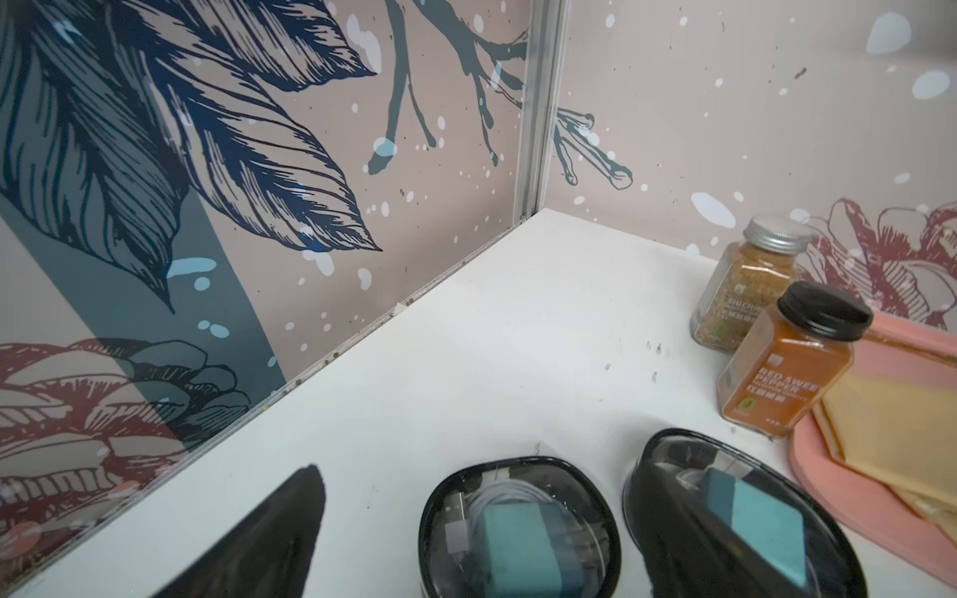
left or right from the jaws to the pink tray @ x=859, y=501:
right
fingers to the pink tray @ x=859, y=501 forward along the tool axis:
7.4 centimeters
